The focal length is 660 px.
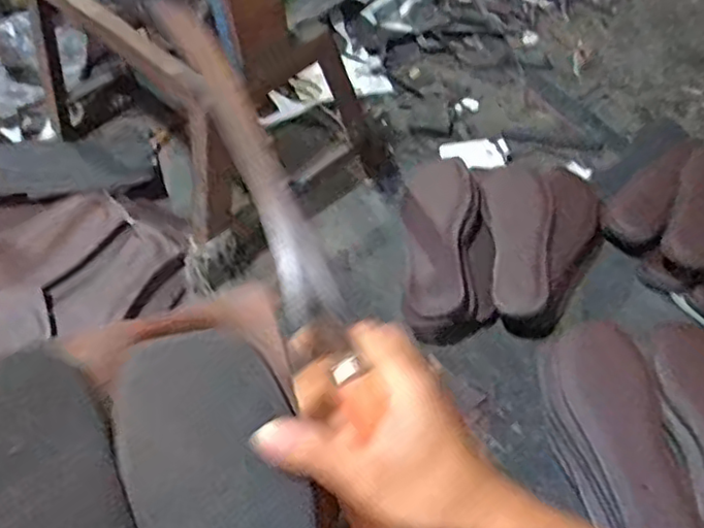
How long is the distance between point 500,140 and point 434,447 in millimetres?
757

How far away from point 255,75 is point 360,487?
511 millimetres

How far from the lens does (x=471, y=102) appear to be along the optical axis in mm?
1123

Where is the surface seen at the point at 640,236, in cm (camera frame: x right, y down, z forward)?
(38.0, -3.6, 87.3)

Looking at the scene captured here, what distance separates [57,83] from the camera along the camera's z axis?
1.001 meters

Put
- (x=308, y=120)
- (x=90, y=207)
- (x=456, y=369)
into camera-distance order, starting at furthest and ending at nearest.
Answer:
1. (x=308, y=120)
2. (x=90, y=207)
3. (x=456, y=369)

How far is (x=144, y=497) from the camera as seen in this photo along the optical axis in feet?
1.119

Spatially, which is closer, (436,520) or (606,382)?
(436,520)

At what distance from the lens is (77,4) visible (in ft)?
2.724

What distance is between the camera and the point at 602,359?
686 millimetres

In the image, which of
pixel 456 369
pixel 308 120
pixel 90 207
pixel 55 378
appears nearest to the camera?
pixel 55 378

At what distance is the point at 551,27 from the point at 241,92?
2.525 ft

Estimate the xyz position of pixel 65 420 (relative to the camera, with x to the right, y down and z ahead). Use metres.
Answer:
(-0.141, 0.077, 0.326)

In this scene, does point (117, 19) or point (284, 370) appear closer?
point (284, 370)

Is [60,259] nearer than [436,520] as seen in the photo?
No

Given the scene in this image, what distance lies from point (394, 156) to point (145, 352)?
726mm

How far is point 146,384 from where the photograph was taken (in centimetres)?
35.6

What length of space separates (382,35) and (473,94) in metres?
0.214

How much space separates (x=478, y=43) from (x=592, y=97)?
234 millimetres

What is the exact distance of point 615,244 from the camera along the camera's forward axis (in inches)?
34.73

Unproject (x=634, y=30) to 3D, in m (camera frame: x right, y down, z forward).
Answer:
(0.511, -0.423, 1.198)

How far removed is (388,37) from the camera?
48.04 inches

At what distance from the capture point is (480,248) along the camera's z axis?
82.9 centimetres
